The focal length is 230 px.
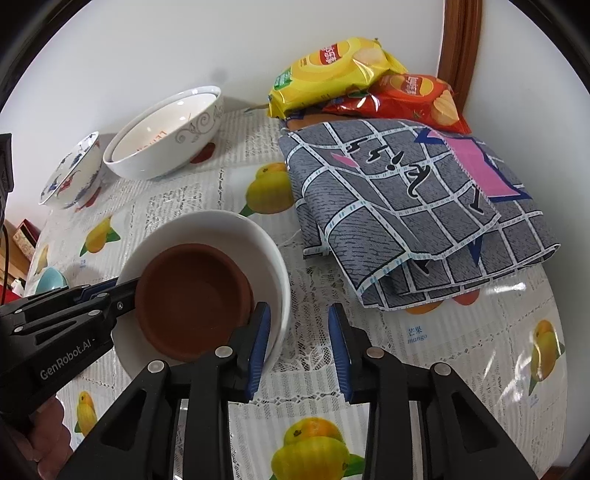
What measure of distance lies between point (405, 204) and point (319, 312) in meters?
0.107

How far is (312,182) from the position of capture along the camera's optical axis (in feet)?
0.497

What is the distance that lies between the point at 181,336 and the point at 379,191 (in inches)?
6.73

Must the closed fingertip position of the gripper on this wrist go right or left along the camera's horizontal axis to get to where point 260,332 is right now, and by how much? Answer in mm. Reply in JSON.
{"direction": "left", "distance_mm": 18}

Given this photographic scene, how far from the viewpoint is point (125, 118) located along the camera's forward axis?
0.287 m

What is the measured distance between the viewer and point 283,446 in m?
0.114

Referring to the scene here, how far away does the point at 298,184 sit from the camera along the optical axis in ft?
0.558

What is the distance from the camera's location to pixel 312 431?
0.392 ft

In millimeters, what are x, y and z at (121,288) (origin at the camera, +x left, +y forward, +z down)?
(113, 110, 24)

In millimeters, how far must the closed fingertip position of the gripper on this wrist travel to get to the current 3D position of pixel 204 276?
63

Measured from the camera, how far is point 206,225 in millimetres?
143

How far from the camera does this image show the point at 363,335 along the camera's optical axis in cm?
8.8

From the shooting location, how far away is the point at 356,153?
0.616 feet

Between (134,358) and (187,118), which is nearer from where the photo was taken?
(134,358)

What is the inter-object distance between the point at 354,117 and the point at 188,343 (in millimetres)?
324

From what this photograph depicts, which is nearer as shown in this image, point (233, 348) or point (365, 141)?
point (233, 348)

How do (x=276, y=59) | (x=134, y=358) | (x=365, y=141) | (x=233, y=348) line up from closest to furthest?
(x=233, y=348) → (x=134, y=358) → (x=365, y=141) → (x=276, y=59)

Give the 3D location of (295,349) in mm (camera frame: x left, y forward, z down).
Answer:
(3, 150, 69)

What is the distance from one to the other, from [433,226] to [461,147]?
12.0 cm

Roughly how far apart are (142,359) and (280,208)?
0.568 ft

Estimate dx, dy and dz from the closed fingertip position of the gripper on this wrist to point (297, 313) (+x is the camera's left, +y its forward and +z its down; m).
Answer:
(0.003, 0.033, 0.009)

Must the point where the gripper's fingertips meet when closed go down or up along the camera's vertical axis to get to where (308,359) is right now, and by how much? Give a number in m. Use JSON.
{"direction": "down", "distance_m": 0.038}

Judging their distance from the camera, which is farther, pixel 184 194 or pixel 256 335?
pixel 184 194

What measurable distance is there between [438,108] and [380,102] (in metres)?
0.076

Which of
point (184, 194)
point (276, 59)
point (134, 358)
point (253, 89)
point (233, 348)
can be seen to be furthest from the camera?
point (253, 89)

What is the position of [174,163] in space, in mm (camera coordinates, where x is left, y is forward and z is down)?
(151, 230, -107)

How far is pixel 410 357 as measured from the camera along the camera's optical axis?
137mm
